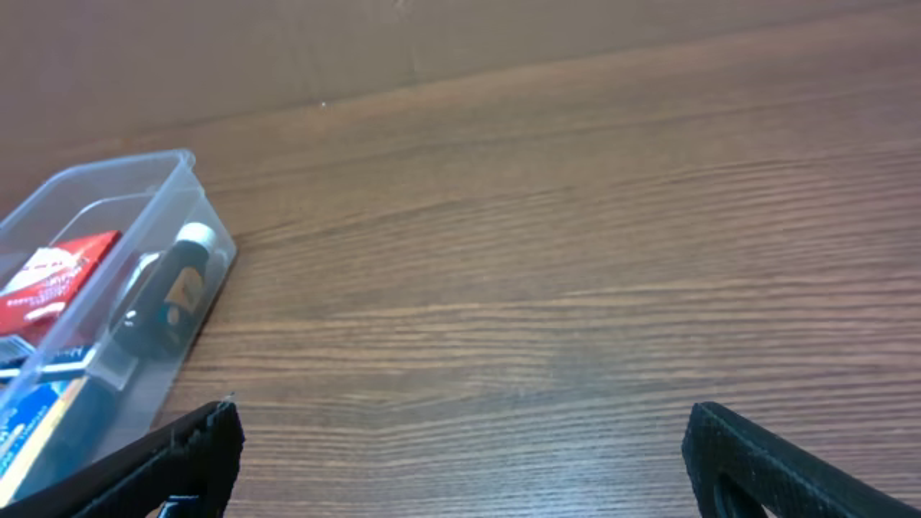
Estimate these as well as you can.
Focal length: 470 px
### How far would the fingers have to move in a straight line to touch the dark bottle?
Distance from the fingertips to the dark bottle: 0.323 m.

